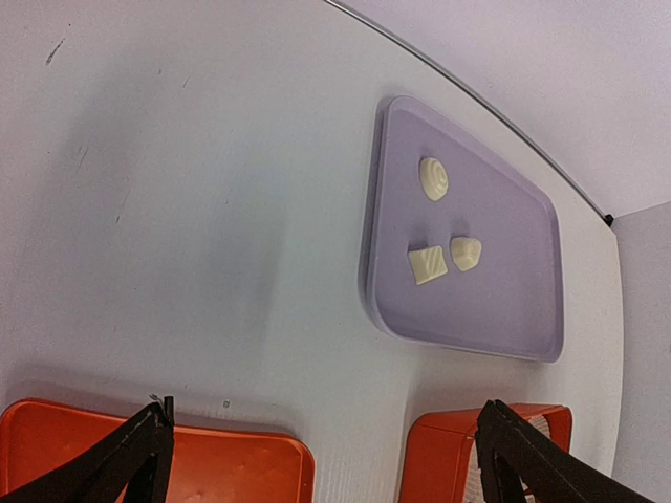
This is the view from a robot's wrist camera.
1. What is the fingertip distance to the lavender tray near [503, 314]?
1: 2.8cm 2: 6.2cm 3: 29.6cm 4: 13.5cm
3: 29.6cm
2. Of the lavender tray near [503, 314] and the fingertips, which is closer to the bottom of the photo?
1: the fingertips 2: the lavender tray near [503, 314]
1: the fingertips
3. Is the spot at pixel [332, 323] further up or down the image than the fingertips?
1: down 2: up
2: up
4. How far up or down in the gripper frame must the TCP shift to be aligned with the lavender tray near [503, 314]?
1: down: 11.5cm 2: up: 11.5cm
1: down: 11.5cm
